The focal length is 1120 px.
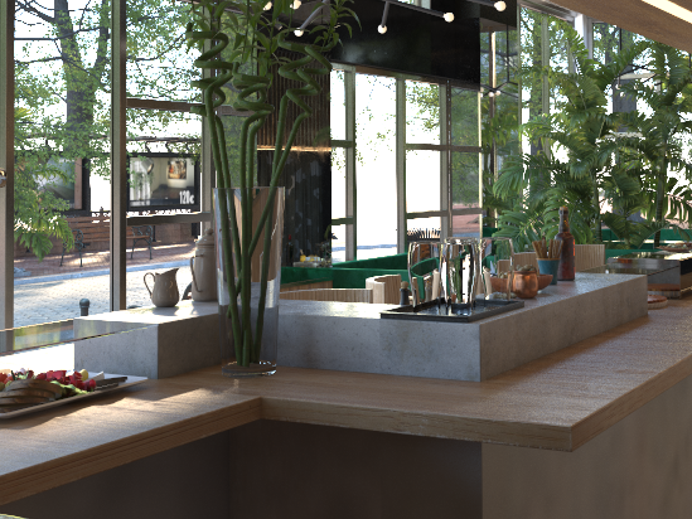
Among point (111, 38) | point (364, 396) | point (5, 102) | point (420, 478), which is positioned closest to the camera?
point (364, 396)

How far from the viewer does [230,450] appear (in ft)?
11.3

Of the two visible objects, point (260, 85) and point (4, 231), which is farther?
point (4, 231)

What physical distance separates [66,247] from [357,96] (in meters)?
3.83

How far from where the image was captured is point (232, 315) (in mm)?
3111

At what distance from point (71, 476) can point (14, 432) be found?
0.27 meters

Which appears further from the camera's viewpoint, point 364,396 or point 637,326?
point 637,326

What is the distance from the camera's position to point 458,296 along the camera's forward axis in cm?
308

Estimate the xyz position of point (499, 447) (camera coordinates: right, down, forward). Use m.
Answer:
(0.42, 0.51, 3.12)

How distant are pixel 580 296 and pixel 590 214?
25.6ft

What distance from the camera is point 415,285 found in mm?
3149

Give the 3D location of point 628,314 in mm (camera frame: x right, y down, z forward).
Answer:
(1041, 202, 4107)

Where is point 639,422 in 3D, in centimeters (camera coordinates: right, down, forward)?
(111, 61, 424)

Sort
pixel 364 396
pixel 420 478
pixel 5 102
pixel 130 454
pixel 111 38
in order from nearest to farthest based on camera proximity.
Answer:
pixel 130 454 < pixel 364 396 < pixel 420 478 < pixel 5 102 < pixel 111 38

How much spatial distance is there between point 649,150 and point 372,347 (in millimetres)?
8753

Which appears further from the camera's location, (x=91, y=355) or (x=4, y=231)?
(x=4, y=231)

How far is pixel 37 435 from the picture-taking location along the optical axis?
252cm

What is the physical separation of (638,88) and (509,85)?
1.56 m

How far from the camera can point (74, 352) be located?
3.32m

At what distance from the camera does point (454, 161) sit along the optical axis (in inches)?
468

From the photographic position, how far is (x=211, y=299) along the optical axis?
3664mm

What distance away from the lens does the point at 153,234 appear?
8.06 metres

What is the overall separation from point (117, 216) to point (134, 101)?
0.79 meters
